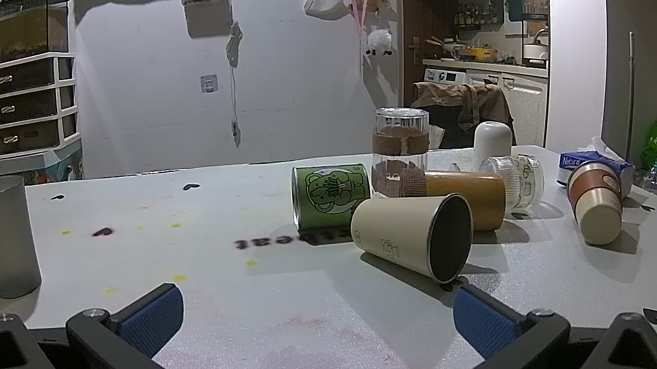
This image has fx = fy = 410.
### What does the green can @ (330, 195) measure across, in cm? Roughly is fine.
Approximately 9 centimetres.

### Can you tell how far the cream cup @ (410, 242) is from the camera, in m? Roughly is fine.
About 0.35 metres.

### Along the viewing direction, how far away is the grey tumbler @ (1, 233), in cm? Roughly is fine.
30 centimetres or so.

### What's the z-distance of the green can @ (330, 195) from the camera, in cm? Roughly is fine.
I'd say 45 centimetres.

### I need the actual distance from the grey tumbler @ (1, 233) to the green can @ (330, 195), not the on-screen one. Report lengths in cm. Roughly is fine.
It's about 35 centimetres.

